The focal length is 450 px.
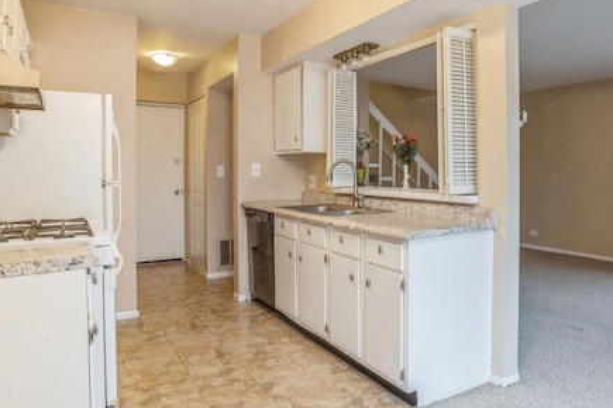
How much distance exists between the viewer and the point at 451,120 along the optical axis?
252 cm

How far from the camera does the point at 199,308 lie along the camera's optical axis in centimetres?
400

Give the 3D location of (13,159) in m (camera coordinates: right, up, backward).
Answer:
(-1.64, 0.25, -2.64)

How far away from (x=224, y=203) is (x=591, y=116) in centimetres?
509

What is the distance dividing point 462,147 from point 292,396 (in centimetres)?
168

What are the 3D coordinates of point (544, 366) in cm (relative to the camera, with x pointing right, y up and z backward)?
(148, -101, -268)

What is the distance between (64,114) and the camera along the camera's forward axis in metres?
2.74

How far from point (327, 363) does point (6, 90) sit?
224cm

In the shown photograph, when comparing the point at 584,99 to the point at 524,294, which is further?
the point at 584,99

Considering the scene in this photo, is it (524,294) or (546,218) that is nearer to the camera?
(524,294)

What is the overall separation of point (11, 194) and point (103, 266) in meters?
1.13

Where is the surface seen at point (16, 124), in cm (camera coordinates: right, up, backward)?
(-159, 44, -258)

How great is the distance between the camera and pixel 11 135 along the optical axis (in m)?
2.61

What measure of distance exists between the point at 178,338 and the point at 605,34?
453cm

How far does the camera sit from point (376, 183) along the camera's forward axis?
3.81 meters

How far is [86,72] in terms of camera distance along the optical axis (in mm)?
3668

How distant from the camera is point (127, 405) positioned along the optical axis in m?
2.34

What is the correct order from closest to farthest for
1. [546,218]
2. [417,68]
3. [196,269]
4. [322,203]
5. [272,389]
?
1. [272,389]
2. [417,68]
3. [322,203]
4. [196,269]
5. [546,218]

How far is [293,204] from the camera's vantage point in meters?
4.12

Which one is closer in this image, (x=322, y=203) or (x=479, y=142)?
(x=479, y=142)

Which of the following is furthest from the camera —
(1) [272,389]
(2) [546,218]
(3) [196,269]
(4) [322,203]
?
(2) [546,218]

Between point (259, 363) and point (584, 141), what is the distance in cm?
563

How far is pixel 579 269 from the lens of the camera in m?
5.35
